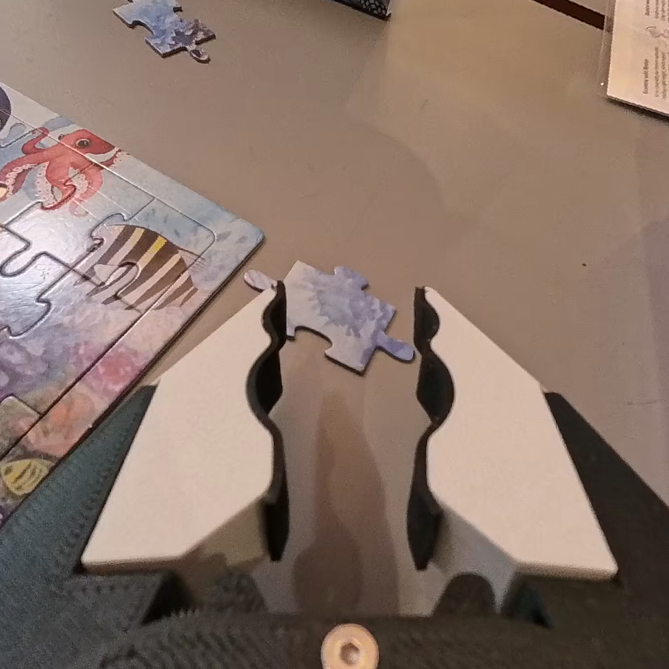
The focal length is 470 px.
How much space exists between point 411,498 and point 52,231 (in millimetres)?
174

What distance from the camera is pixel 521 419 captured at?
3.32 inches

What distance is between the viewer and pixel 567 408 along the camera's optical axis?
0.086m

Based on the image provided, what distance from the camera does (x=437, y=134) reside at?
24.6cm

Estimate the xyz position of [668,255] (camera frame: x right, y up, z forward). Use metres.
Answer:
(0.165, 0.038, 0.222)

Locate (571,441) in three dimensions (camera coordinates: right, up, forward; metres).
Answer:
(0.042, -0.019, 0.080)

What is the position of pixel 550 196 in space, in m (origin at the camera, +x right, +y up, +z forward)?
(0.111, 0.070, 0.233)

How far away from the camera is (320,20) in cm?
28.2

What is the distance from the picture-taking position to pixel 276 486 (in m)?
0.073

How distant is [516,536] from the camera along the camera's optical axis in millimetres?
65

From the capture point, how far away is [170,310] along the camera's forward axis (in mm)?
183

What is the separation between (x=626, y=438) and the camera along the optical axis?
0.579 feet

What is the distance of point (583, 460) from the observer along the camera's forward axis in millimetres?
76
